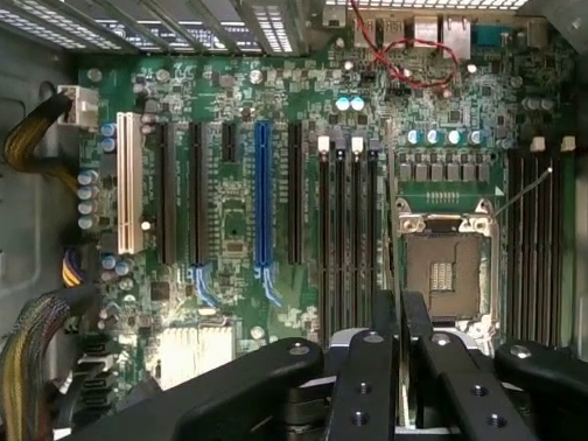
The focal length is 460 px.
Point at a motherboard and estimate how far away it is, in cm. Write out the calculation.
Location: (259, 193)
Edge pixels: (81, 227), (508, 190)
Apparent span = sqrt((508 - 81)^2 + (227 - 190)^2) = 429 px
True span: about 27.5 cm
Depth = focal length * true span / apparent span = 460 * 27.5 / 429 = 29.5 cm
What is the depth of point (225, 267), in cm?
29.8
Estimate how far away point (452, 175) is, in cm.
29.9
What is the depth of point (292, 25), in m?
0.23
